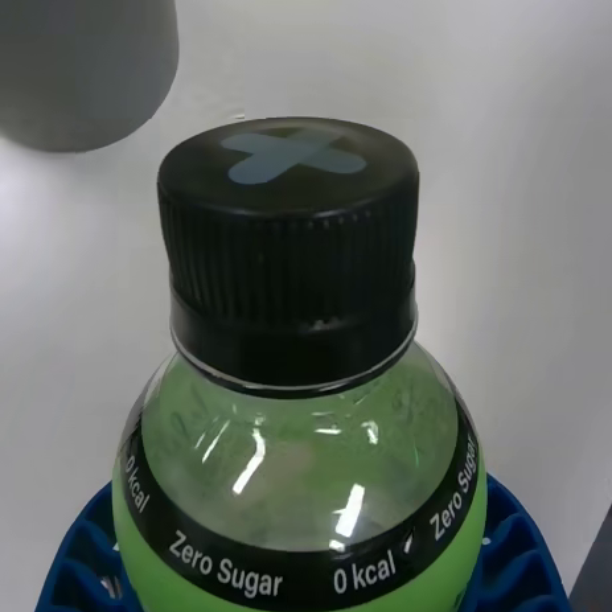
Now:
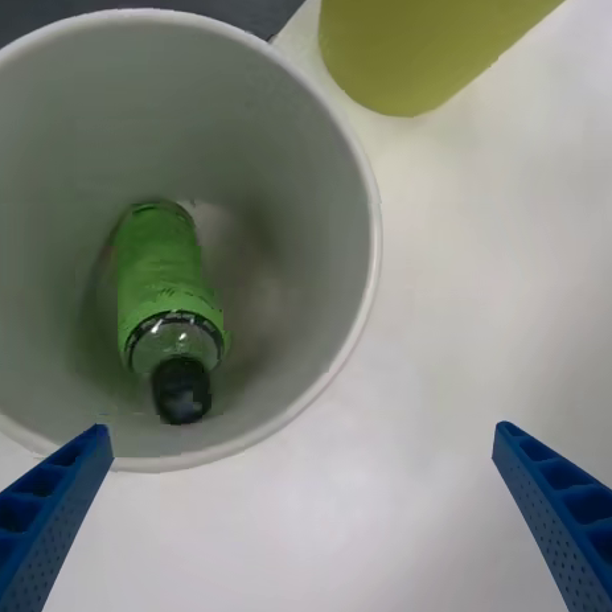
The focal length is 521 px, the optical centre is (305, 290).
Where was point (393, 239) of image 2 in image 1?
out of view
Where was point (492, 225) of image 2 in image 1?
out of view
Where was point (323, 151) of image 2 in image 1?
out of view
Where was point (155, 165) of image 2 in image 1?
out of view
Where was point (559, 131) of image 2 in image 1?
out of view
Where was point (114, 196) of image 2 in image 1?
out of view
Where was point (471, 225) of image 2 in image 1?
out of view
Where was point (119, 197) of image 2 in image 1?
out of view
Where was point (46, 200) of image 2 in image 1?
out of view
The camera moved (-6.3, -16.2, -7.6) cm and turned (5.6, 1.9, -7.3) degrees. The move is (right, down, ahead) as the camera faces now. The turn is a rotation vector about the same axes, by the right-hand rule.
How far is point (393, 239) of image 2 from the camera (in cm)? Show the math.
Match in image 1: out of view, so can't triangulate
Estimated depth ≈ 48.7 cm
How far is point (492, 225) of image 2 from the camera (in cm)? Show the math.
Match in image 1: out of view, so can't triangulate
Estimated depth ≈ 50.4 cm
